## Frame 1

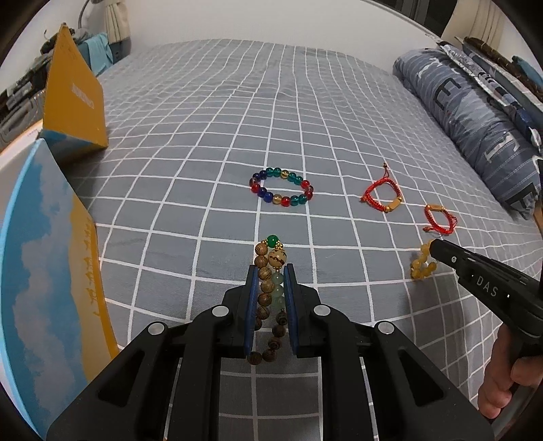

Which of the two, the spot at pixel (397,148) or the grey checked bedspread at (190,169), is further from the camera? the spot at pixel (397,148)
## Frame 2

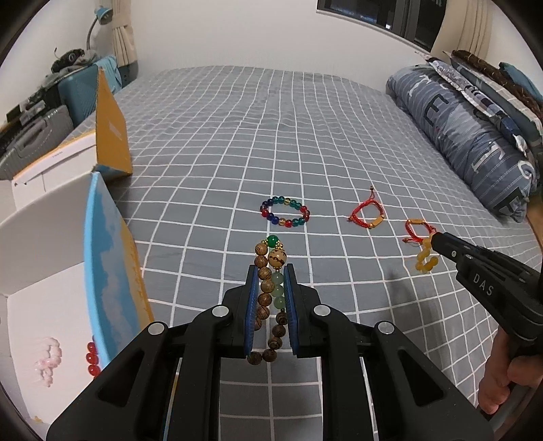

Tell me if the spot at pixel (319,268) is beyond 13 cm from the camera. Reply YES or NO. YES
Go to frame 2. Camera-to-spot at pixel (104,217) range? about 13.8 cm
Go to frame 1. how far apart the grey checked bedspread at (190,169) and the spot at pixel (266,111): about 21.7 cm
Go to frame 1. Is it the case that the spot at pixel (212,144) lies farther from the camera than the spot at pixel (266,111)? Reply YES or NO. NO
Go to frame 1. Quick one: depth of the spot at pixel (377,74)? about 67.6 cm
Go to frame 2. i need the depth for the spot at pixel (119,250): about 15.8 cm
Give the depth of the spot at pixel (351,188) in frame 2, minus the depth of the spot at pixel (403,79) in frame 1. -35.1 cm
